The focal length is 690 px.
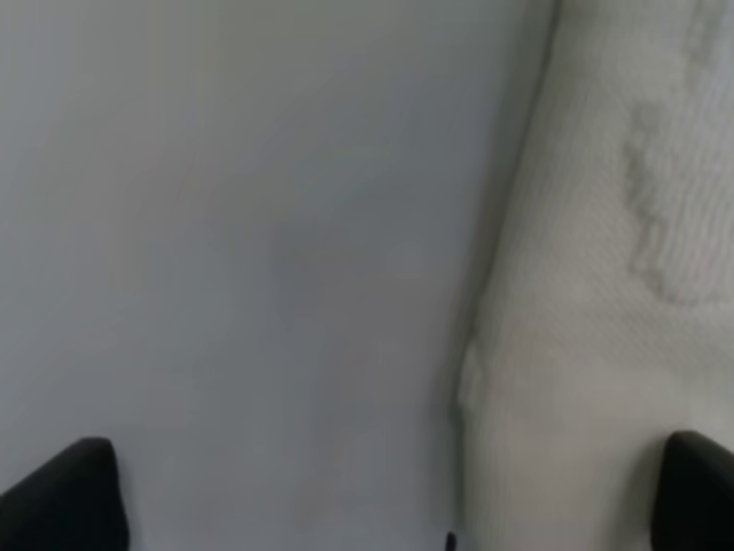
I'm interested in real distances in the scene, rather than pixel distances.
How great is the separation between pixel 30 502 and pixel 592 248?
87 millimetres

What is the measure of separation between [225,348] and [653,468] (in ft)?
0.245

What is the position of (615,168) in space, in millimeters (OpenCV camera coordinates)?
(36, -16, 99)

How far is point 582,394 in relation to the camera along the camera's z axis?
11.4 centimetres

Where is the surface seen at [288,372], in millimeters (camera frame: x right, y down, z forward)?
(-13, 15, 116)

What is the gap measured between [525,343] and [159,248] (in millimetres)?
60

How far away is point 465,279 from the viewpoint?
110mm

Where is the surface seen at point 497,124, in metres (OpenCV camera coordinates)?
(0.020, -0.023, 0.102)

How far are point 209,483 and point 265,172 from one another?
0.057 metres

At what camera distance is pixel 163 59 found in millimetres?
101

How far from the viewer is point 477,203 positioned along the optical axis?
0.106 meters

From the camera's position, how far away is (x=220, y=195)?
0.107 meters

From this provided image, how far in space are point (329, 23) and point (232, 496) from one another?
8.1cm

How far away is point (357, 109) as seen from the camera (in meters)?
0.102

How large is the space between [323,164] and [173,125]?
23 mm

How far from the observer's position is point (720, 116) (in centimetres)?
9.7

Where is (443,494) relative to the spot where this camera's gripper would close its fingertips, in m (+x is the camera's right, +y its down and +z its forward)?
(0.009, 0.007, 0.004)

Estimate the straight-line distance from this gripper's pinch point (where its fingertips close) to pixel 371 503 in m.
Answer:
0.011

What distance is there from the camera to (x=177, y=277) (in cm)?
11.1

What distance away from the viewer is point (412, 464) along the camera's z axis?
121mm

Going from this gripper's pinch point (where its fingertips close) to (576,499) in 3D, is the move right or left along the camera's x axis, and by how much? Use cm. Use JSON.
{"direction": "right", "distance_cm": 3.2}
